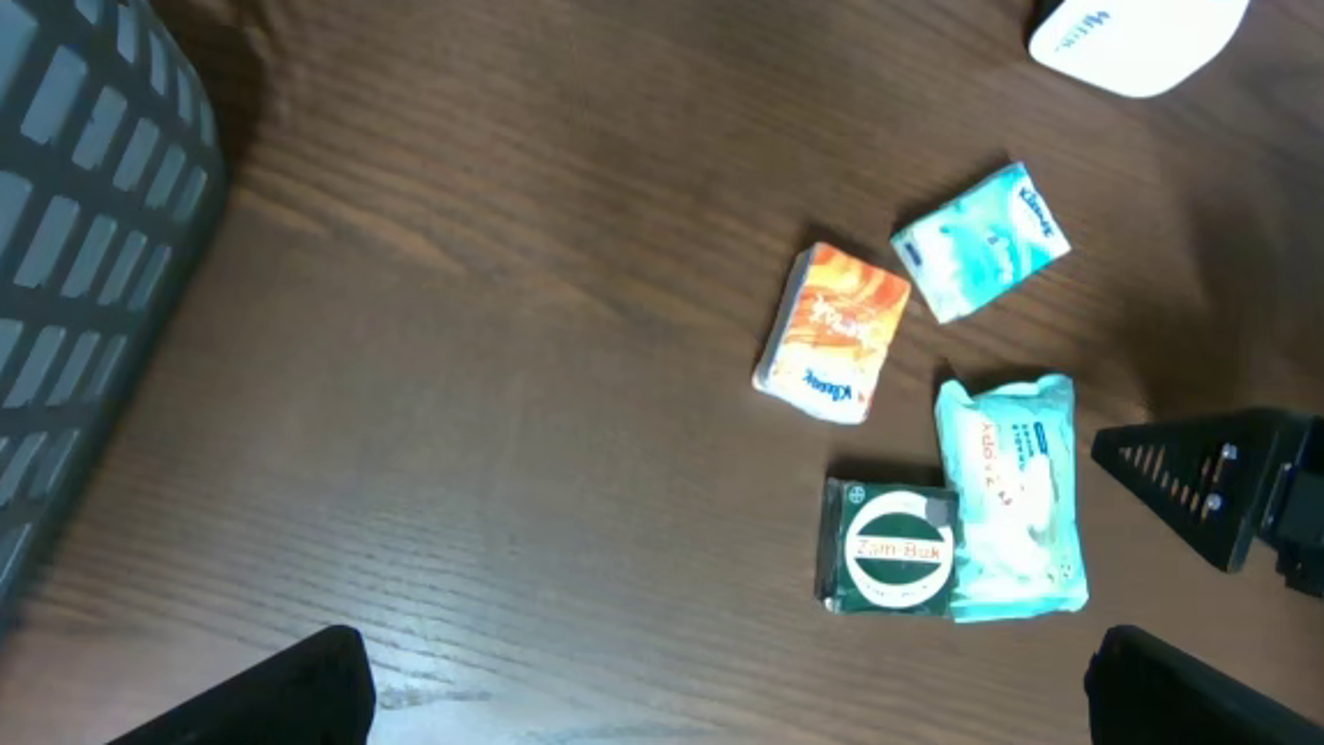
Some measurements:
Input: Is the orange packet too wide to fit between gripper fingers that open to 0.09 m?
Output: no
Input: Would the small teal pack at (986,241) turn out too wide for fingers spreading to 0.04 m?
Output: yes
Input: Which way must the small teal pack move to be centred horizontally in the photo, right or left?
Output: left
